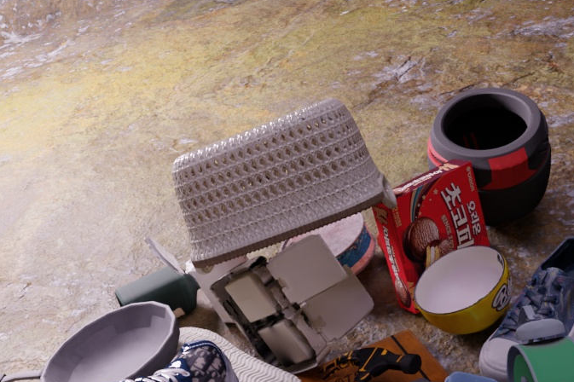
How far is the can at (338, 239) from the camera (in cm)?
108.8
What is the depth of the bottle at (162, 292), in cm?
108.4
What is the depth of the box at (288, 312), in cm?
90.9
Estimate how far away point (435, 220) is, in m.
0.976
